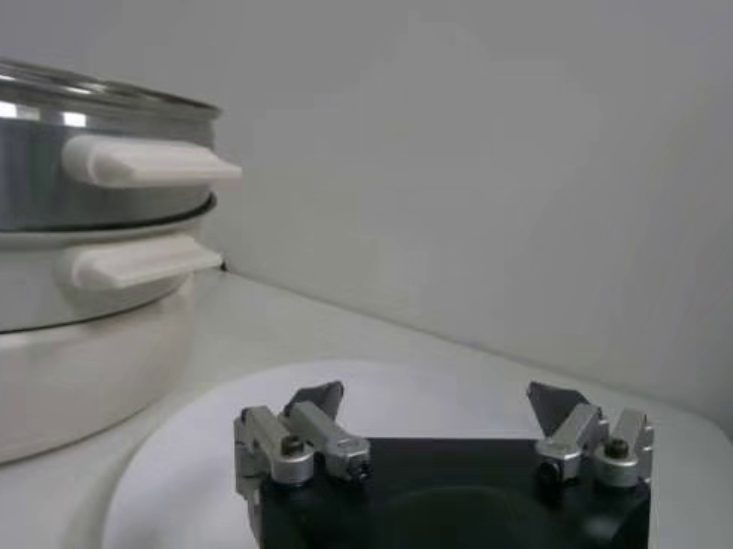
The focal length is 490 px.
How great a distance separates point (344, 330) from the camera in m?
0.575

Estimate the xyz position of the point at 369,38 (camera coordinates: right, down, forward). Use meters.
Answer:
(0.005, -0.269, 0.558)

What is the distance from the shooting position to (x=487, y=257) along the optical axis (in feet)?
1.825

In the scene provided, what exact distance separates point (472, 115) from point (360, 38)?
0.159m

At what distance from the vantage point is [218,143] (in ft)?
2.146

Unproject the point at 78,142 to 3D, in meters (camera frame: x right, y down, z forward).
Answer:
(-0.144, -0.067, 0.261)

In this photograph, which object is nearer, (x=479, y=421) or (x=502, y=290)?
(x=479, y=421)

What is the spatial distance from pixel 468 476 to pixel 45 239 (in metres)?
0.242

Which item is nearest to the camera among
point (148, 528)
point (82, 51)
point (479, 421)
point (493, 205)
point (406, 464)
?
point (406, 464)

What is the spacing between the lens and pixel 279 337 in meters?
0.529

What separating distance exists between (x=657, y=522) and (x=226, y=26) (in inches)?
26.99

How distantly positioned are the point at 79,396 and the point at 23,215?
117 millimetres

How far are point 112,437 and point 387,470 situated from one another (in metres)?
0.270

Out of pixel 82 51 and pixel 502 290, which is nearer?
pixel 502 290

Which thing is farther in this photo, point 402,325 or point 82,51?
point 82,51

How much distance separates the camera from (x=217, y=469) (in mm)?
316

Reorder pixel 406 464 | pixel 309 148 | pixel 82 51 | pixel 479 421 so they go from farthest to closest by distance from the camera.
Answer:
pixel 82 51 > pixel 309 148 > pixel 479 421 > pixel 406 464

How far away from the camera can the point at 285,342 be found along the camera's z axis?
52.4 centimetres

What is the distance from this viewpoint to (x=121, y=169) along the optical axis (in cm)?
25.3

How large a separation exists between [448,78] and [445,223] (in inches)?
6.28

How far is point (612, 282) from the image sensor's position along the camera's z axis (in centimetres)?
51.2

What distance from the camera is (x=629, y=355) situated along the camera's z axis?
523 mm

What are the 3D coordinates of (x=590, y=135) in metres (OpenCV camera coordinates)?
(0.234, -0.145, 0.488)
